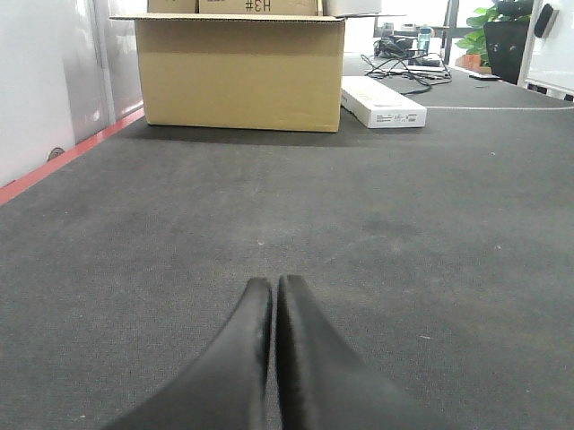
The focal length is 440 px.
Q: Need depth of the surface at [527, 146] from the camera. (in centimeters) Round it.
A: 77cm
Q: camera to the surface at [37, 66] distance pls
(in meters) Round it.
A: 0.83m
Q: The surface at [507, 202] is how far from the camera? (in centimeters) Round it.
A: 55cm
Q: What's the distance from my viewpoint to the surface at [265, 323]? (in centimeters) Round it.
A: 9cm
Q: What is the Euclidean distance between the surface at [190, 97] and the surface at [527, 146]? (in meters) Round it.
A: 0.70m
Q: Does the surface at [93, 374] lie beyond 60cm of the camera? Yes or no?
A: no
